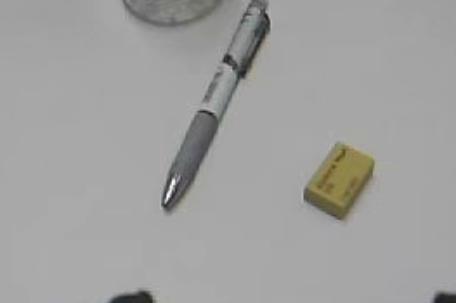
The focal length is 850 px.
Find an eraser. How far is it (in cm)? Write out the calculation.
Location: (340, 179)
Edges: (321, 210), (358, 150)
Size in pixels = sqrt((358 - 321)^2 + (210 - 150)^2) = 70 px
Actual size ≈ 3.5 cm
Distance from the camera = focal length * actual size / size in pixels = 850 * 3.5 / 70 = 42.5 cm
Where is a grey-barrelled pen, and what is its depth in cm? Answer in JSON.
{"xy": [214, 101], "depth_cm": 43.0}
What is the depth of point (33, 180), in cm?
40.9
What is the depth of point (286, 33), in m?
0.472
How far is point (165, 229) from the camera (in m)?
0.394
